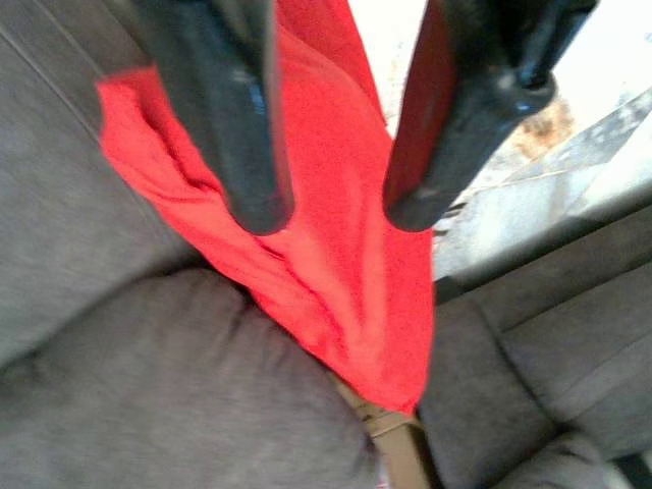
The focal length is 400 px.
Query: Camera distance of the red pillow located at (336, 276) in cm? Just the number.
Result: 22.2
Query: Depth reading at the point at (389, 323) in cm? Just the number.
Result: 28.0
Query: Does the camera see the point at (169, 275) from a shorter distance than the point at (475, 442)? True or false?
Result: True.
Query: From where the camera stands, is the point at (611, 19) or the point at (444, 152) closer?
Result: point at (444, 152)
Query: Is the point at (618, 359) more than 100 cm from where the picture was taken? True or false?
Result: False.
